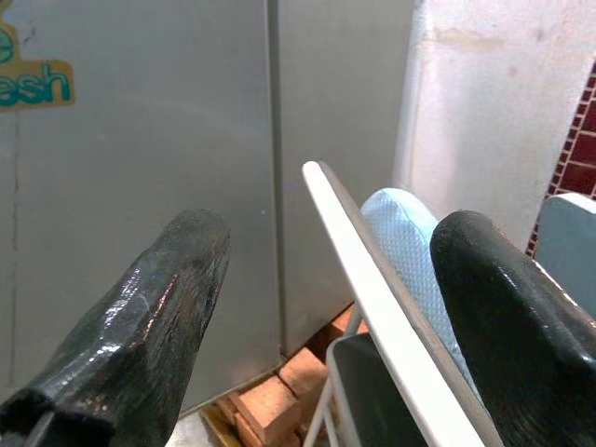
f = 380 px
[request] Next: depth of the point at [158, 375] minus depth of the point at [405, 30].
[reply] About -64.6 centimetres.
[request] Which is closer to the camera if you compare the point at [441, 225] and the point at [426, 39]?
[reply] The point at [441, 225].
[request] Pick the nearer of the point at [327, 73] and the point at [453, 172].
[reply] The point at [327, 73].
